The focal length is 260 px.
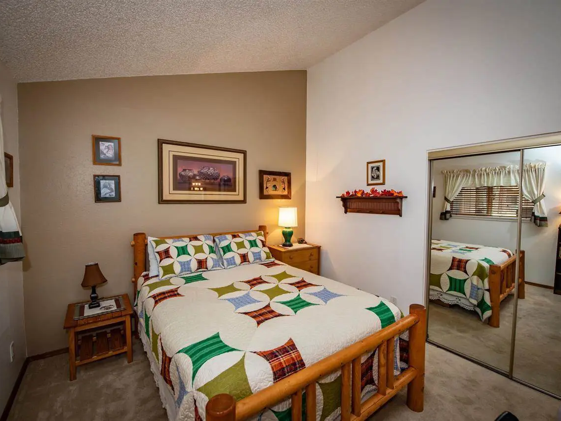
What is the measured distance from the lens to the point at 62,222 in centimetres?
242

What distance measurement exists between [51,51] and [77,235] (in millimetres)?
1520

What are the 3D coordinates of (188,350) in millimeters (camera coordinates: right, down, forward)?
(-472, 717, 1351)

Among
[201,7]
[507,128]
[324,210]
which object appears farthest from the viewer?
[324,210]

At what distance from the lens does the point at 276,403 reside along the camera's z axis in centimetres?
114

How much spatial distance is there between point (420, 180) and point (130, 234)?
10.0 feet

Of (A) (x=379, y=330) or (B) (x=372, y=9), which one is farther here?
(B) (x=372, y=9)

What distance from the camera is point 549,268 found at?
2.02m

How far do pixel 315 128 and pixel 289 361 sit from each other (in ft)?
11.0

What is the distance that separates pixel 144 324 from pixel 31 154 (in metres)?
1.76

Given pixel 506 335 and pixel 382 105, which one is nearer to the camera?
pixel 506 335

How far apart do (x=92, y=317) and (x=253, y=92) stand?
3.07m

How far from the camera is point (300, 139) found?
406cm

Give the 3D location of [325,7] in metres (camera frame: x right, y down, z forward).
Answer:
(0.40, -1.82, 2.38)

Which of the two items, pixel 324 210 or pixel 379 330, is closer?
pixel 379 330

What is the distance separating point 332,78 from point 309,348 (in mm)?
3446

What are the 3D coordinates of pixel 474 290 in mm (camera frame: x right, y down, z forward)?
(1791, 739, 2443)

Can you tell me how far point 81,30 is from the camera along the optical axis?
5.54 feet

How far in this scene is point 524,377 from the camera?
2106 millimetres

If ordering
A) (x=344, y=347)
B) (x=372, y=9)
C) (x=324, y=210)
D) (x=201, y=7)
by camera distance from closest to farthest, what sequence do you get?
(x=344, y=347), (x=201, y=7), (x=372, y=9), (x=324, y=210)

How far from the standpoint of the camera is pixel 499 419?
0.79 metres

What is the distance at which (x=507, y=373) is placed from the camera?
7.16 ft

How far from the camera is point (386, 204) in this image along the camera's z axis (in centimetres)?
297
